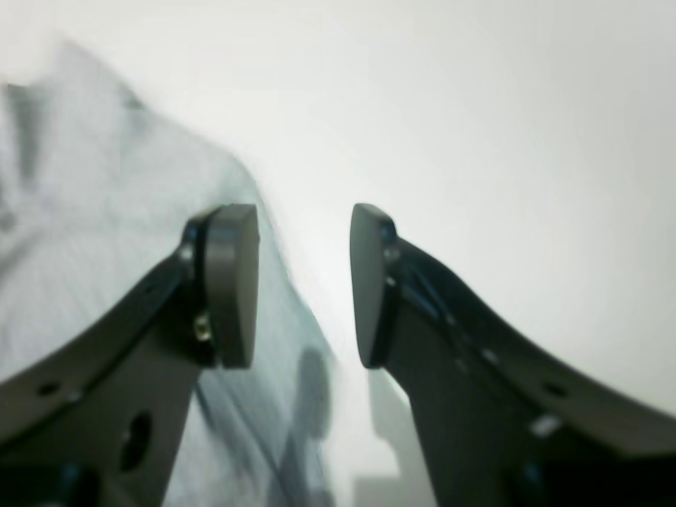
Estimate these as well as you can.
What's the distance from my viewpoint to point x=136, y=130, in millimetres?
~305 mm.
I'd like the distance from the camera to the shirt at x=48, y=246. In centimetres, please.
~27.9 cm.
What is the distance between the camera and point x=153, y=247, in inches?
~10.8 in.
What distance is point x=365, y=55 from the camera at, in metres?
~0.313 m.
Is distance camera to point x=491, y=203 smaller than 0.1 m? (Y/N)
N.
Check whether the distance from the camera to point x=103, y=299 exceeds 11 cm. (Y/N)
Y.
